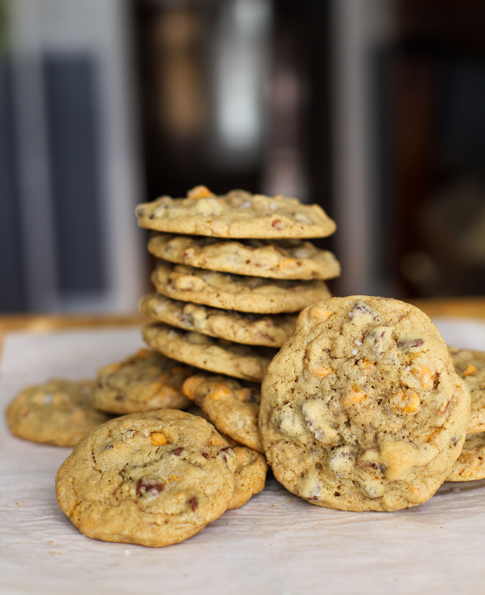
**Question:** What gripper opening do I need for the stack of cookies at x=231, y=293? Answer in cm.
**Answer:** ~9.5 centimeters

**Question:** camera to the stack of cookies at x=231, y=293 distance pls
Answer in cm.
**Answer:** ~35.8 centimeters

